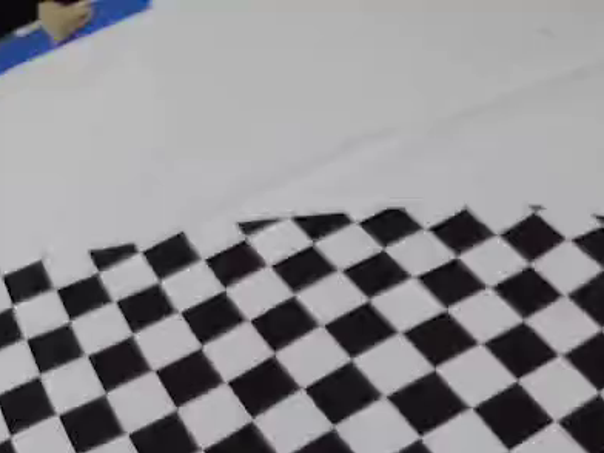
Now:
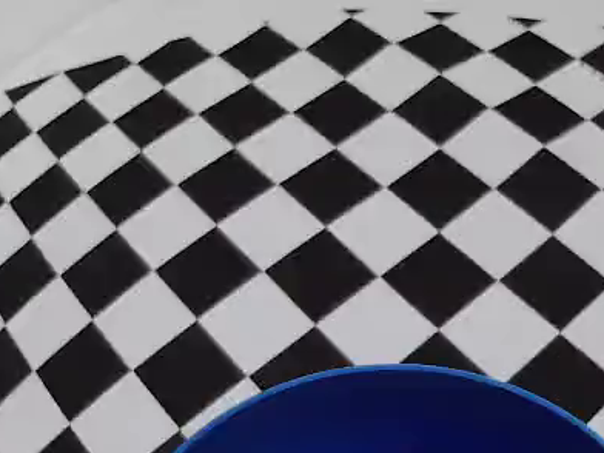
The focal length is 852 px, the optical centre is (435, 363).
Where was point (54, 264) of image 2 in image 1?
[297, 377]
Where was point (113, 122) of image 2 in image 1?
[340, 272]
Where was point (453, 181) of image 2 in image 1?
out of view
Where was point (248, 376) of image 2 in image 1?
out of view
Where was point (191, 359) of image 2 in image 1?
out of view
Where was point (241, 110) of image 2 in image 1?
[449, 279]
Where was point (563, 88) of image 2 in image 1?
out of view
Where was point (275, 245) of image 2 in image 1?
[478, 389]
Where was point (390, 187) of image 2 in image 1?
[564, 356]
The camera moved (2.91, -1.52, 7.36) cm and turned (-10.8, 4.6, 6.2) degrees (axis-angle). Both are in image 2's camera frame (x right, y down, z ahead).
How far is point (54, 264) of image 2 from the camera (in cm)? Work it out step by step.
In image 1: (297, 377)
Lens distortion: too large to triangulate
Depth ≈ 20.1 cm
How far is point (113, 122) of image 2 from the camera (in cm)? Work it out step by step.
In image 1: (340, 272)
Lens distortion: too large to triangulate
Depth ≈ 22.6 cm
